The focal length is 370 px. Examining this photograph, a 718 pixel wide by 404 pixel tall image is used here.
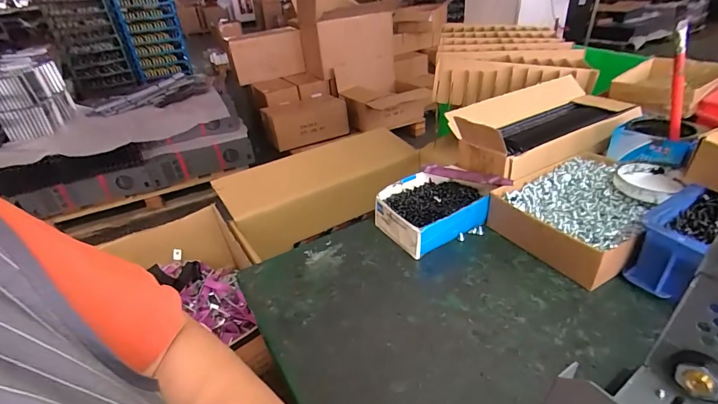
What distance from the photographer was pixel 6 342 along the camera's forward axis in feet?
0.553

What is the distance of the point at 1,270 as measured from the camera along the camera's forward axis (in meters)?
0.181

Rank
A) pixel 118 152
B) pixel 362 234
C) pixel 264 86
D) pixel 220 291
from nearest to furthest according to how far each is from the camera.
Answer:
1. pixel 362 234
2. pixel 220 291
3. pixel 118 152
4. pixel 264 86

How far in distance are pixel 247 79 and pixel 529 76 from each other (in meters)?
2.359

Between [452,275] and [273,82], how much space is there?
2.450 meters

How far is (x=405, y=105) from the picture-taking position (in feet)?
7.872

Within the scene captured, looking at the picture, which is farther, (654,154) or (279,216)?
(279,216)

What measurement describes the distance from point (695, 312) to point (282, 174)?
795mm

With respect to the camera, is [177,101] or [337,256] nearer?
[337,256]

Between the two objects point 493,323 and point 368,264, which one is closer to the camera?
point 493,323

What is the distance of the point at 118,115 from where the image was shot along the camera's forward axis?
2105 mm

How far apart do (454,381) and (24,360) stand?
0.311m

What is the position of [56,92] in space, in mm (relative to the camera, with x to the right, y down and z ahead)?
(-1660, -600, 2037)

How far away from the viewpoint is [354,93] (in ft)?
8.048

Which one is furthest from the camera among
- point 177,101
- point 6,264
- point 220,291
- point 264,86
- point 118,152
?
point 264,86

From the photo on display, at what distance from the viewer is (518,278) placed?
1.455 feet

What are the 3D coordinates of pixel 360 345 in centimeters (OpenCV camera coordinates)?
(0.2, 14.9, 37.8)

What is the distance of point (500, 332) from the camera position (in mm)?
379

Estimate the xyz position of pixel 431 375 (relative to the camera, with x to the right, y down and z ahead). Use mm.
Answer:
(68, 164, 345)

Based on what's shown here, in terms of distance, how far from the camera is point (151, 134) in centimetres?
205.0

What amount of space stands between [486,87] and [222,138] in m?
1.654

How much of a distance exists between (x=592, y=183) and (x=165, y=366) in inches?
21.86

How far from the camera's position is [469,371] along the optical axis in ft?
1.136
